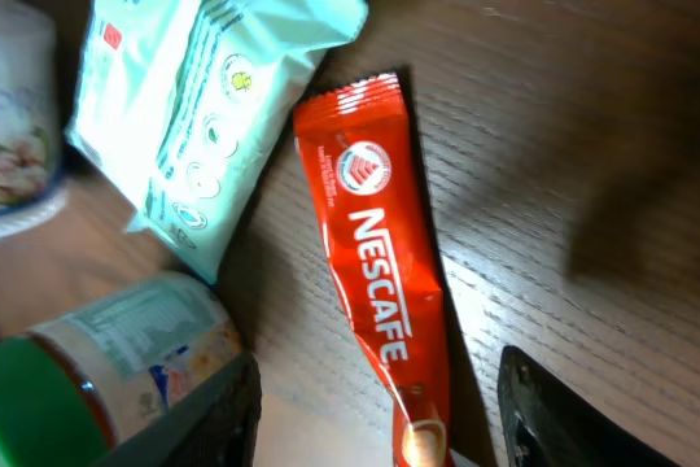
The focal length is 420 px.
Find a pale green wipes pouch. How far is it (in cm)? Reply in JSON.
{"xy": [208, 117], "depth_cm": 11.3}
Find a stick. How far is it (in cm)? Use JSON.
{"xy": [376, 271], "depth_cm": 11.9}
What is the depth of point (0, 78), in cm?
14.9
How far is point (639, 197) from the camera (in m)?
0.095
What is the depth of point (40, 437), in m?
0.118
